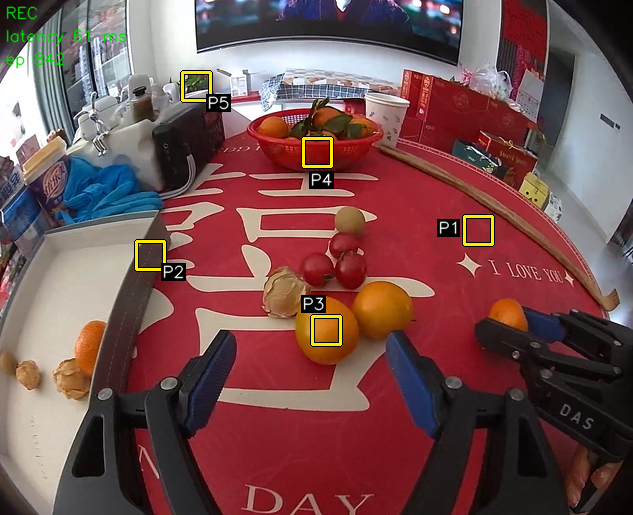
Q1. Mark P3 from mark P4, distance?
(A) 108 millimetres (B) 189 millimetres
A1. (B) 189 millimetres

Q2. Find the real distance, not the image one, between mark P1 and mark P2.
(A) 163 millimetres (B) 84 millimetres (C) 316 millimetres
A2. (C) 316 millimetres

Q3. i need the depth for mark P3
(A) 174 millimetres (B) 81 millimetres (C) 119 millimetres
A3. (C) 119 millimetres

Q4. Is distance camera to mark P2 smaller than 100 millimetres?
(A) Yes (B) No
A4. (B) No

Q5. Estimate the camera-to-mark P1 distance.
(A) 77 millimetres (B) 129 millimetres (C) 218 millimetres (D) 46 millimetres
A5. (C) 218 millimetres

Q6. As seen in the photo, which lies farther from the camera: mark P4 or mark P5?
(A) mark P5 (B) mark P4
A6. (A) mark P5

